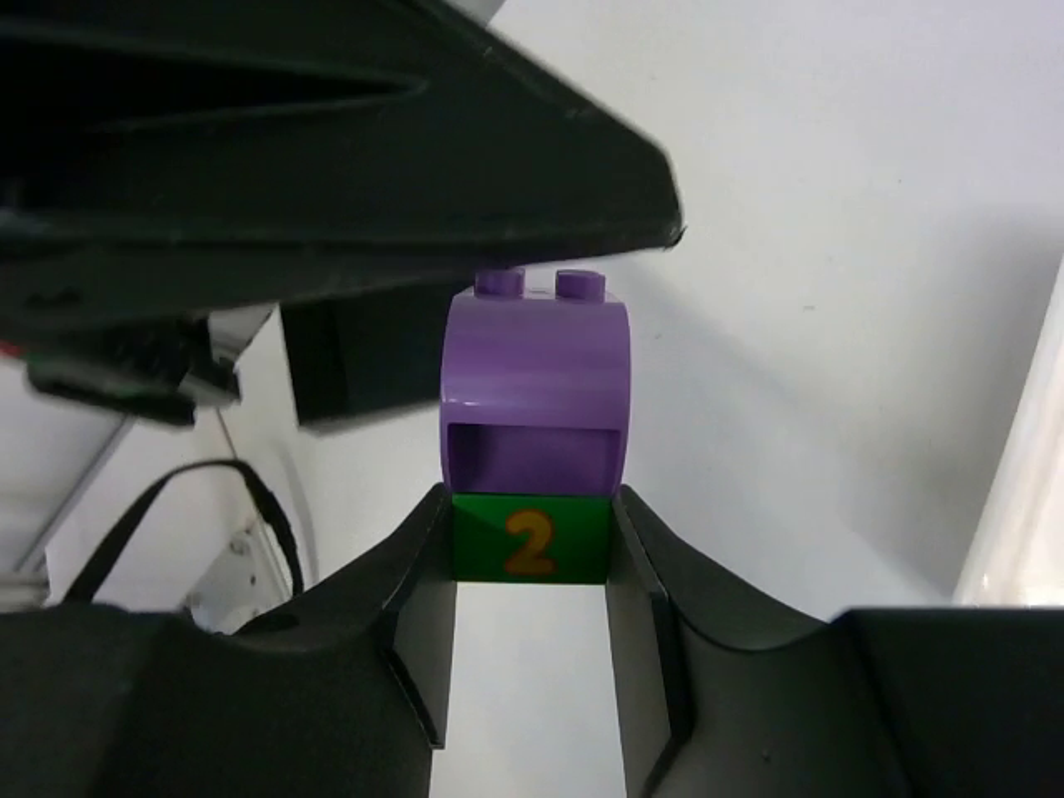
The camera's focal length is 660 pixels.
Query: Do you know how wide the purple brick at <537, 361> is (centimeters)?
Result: 3.2 centimeters or so.
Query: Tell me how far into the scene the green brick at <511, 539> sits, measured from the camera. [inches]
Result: That's 5.2 inches.
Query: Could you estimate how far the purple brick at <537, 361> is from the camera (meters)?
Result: Maybe 0.111 meters.
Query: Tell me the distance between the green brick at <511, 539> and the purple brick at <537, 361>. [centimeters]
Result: 4.0 centimeters
